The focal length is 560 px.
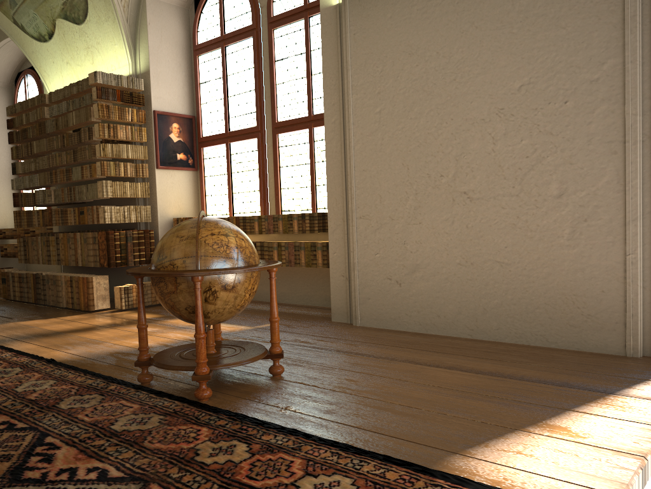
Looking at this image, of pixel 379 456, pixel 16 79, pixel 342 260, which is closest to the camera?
pixel 379 456

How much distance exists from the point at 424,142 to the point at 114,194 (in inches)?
213

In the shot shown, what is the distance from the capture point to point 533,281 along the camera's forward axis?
5578mm

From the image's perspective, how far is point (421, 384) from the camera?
14.6ft

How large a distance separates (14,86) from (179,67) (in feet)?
25.7

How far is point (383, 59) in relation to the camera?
21.3 ft

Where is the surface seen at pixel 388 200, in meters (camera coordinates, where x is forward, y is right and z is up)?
(6.61, 0.73, 0.64)

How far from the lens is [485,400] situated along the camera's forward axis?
403 centimetres

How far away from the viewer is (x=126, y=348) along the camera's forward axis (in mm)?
6200

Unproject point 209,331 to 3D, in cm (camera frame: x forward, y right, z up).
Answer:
(476, -98, -64)

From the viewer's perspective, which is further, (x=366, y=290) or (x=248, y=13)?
(x=248, y=13)

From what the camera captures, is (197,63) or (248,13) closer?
(248,13)

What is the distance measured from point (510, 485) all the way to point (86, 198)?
8.68 m

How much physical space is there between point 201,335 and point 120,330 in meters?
3.58

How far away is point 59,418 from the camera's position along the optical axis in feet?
12.8

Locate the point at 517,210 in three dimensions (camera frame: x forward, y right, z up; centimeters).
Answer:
(563, 191, 45)

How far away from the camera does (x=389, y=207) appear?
6.60 m

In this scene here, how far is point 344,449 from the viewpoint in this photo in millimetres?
3189

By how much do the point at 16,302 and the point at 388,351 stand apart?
8309 mm

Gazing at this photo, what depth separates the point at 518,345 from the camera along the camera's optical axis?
565 cm

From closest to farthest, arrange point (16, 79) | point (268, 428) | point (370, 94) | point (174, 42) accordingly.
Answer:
point (268, 428) < point (370, 94) < point (174, 42) < point (16, 79)

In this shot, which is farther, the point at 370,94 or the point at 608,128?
the point at 370,94

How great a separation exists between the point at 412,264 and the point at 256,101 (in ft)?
14.3
